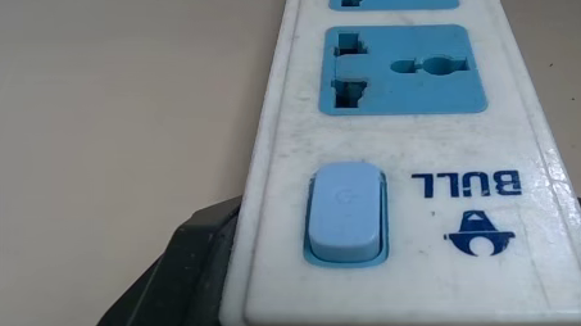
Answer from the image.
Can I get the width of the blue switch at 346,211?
Roughly 1.1 centimetres.
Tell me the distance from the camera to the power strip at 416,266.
Roughly 7.4 centimetres.
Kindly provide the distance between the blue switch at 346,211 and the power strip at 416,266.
Roughly 1.3 centimetres.
